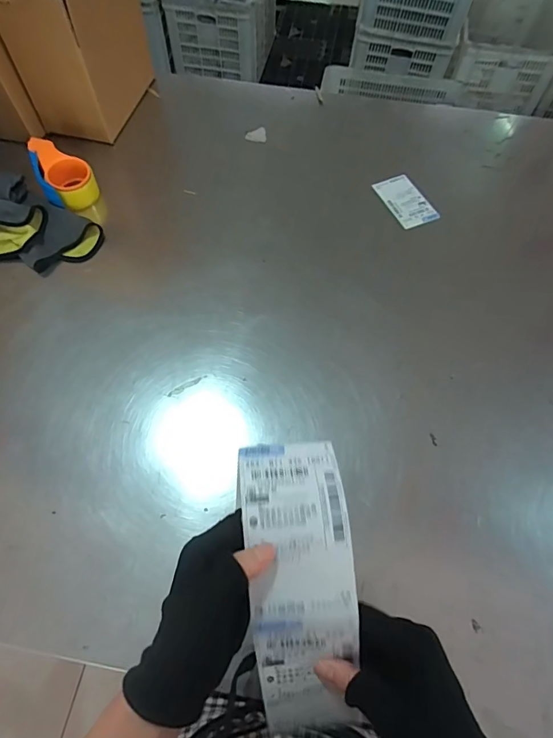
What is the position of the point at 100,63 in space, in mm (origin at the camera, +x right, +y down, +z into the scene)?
(-324, -561, 766)

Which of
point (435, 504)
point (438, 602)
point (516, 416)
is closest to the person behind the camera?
point (438, 602)

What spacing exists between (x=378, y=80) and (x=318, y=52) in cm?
49.2

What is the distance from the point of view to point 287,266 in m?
0.761

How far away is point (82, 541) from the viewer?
55.1cm

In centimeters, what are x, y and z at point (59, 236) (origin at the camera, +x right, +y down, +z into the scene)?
(-38.6, -23.4, 74.2)

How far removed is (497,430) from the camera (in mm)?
624

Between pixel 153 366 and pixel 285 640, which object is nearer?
pixel 285 640

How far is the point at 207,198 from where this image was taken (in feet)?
2.698

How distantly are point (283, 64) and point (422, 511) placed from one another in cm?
207.7

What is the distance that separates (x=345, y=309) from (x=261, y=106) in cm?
51.6

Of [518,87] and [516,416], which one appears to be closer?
[516,416]

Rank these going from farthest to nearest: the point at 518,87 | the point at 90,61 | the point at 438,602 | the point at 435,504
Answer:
the point at 518,87 → the point at 90,61 → the point at 435,504 → the point at 438,602

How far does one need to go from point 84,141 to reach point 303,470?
0.860m

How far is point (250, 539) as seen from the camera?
0.301 meters

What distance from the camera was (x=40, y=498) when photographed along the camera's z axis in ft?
1.872

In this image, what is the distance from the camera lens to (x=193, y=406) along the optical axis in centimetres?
63.6

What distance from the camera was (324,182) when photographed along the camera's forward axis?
0.893m

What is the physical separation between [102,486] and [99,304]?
0.310 m

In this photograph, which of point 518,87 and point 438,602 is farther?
point 518,87

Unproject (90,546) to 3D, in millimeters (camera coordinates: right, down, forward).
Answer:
(-244, 232, 548)

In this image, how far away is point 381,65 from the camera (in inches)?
63.83

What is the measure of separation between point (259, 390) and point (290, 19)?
7.039 feet
